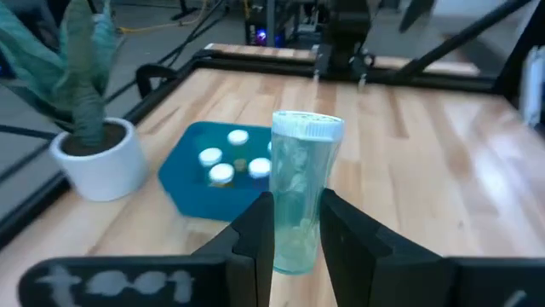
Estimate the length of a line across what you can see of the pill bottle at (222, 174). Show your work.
Physical size ~ 2.9 cm
Edge pixels: (209, 174), (233, 174)
Size in pixels = 233 - 209 = 24 px
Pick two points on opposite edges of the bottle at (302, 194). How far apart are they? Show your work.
Physical size ~ 6.6 cm
Edge pixels: (298, 274), (308, 113)
Size in pixels = sqrt((308 - 298)**2 + (274 - 113)**2) = 161 px
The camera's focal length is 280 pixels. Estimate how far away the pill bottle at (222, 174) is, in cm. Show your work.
Depth = focal length * physical size / size in pixels = 280 * 2.9 / 24 = 33.8 cm
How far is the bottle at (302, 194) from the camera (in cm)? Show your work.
Depth = focal length * physical size / size in pixels = 280 * 6.6 / 161 = 11.5 cm
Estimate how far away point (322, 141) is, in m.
0.097
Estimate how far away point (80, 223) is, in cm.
34.4
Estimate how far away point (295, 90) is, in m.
0.633
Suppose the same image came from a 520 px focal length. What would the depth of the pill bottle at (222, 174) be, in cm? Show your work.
Depth = focal length * physical size / size in pixels = 520 * 2.9 / 24 = 62.8 cm
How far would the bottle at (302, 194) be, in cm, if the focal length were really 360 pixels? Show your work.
Depth = focal length * physical size / size in pixels = 360 * 6.6 / 161 = 14.8 cm
